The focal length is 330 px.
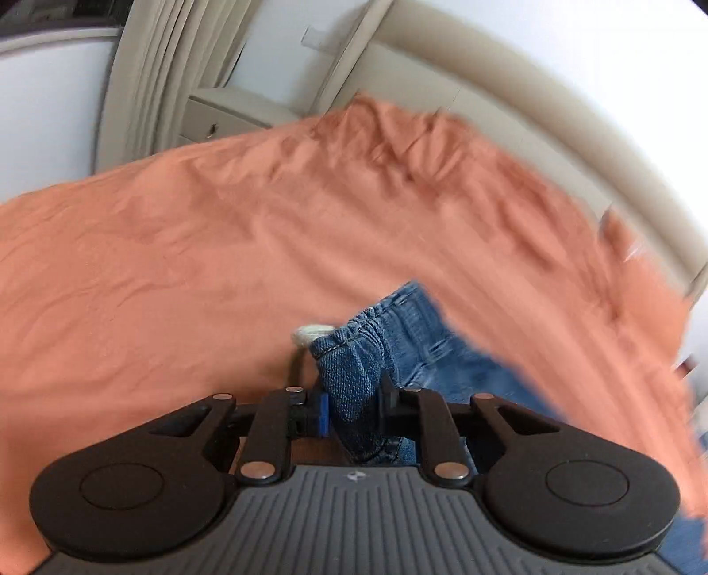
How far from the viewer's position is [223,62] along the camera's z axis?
3.231 ft

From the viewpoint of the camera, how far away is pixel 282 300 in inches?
10.83

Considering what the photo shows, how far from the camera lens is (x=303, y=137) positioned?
2.046ft

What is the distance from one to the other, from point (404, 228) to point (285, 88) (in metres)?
1.103

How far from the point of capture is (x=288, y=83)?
114.9cm

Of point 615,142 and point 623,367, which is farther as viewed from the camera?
point 615,142

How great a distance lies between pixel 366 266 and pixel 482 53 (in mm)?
1019

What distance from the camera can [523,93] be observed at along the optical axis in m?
0.865

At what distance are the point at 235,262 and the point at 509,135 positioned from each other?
102.5 centimetres

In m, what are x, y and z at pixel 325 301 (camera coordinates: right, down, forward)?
(-0.029, 0.008, 0.297)

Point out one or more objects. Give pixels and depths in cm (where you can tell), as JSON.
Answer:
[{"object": "beige headboard", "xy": [531, 146], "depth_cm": 91.7}, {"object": "nightstand", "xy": [230, 115], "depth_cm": 91.4}, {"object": "pale scrap", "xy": [312, 333]}]

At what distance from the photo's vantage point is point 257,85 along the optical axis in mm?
1175

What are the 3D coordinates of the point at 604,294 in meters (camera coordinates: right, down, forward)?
(0.708, 0.006, 0.732)

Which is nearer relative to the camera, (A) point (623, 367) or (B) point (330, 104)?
(A) point (623, 367)

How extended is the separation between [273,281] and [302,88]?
121.4 centimetres

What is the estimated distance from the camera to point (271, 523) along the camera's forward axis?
44mm

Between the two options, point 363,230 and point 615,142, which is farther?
point 615,142

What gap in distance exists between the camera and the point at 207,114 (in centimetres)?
92.4
